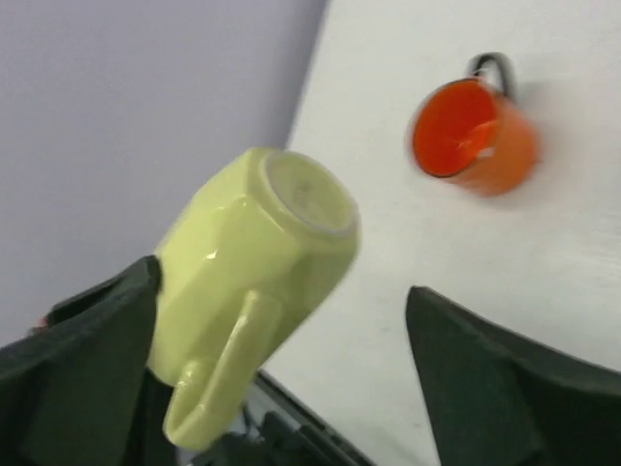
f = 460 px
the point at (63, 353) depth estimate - 0.085 m
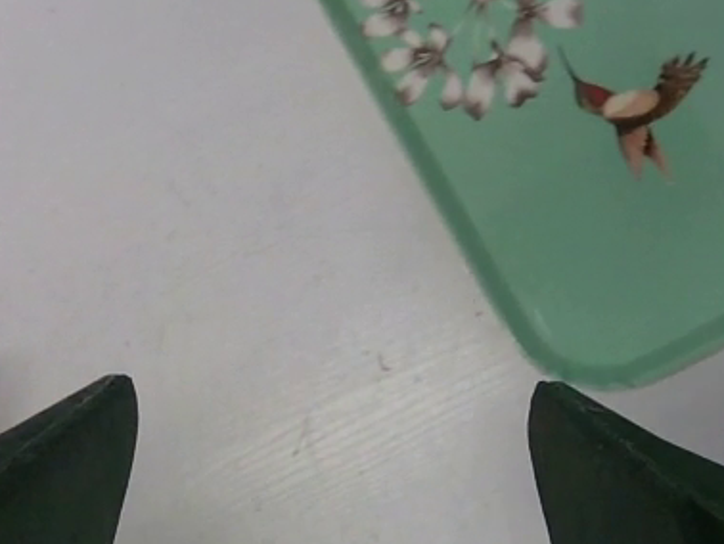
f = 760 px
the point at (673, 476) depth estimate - 0.093 m
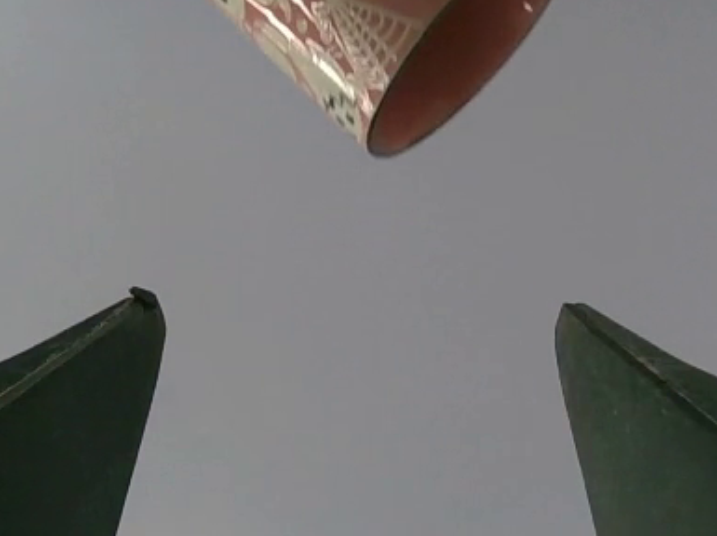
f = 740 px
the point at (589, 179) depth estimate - 0.646 m
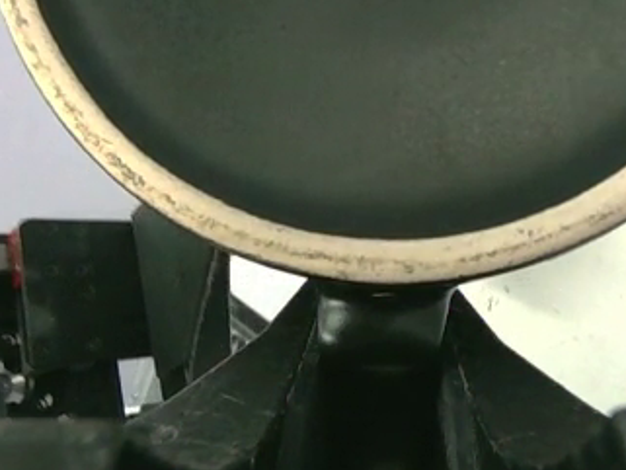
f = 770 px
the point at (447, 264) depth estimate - 0.085 m
